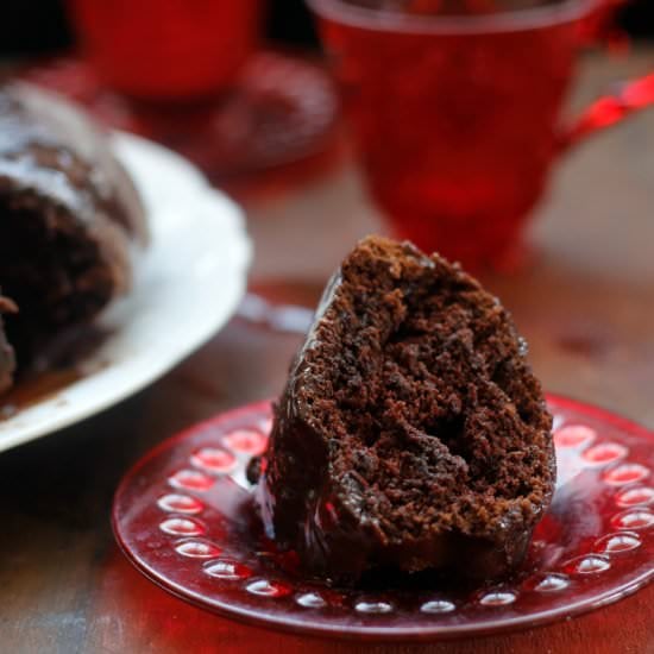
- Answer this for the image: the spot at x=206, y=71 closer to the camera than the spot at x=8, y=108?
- no
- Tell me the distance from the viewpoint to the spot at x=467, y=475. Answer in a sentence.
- The photo places the spot at x=467, y=475 at a depth of 46.4 cm.
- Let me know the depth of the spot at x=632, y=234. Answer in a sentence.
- The distance from the camera to the spot at x=632, y=234 is 74.9 cm.
